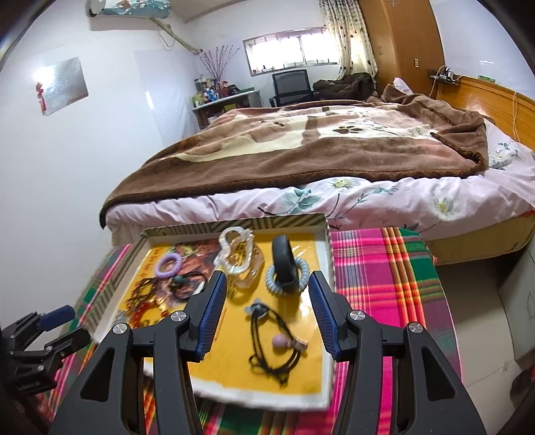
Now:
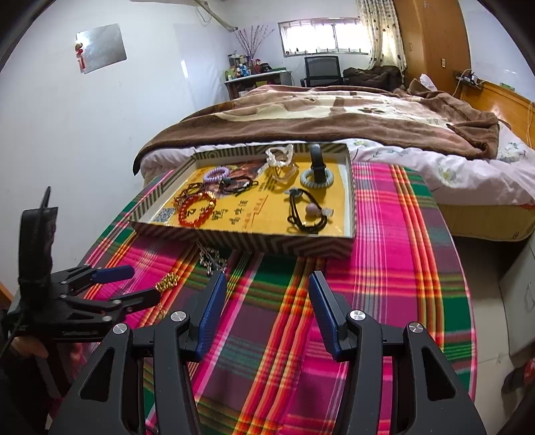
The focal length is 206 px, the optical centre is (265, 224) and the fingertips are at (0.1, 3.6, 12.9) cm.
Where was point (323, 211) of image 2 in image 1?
[295, 345]
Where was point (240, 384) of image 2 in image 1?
out of view
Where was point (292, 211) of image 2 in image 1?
[255, 348]
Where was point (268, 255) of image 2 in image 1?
[231, 404]
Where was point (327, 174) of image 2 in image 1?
[299, 271]
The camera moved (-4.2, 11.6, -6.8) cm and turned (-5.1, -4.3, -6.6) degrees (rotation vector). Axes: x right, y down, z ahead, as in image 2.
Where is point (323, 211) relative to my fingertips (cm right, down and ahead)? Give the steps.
In image 1: (295, 345)
Lens distortion: too large to triangulate
Depth by eye: about 24.3 cm
Right of the camera: about 7.0 cm
Down from the camera: about -1.5 cm
From the fingertips = (right, down, depth) - fingertips = (7.0, -1.5, 24.3) - (0.1, 3.6, 12.9) = (6.9, -5.1, 11.4) cm
Is that point where the fingertips would close? no
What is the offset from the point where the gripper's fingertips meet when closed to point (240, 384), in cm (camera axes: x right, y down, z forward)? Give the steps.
In image 1: out of view, so can't triangulate
Depth by eye: about 12.7 cm
Right of the camera: about -2.0 cm
Down from the camera: about 12.8 cm
From the fingertips = (right, down, depth) - fingertips = (-2.0, 12.8, 12.7) - (0.1, 3.6, 12.9) = (-2.1, 9.2, -0.2) cm
Is that point where the fingertips would close? no
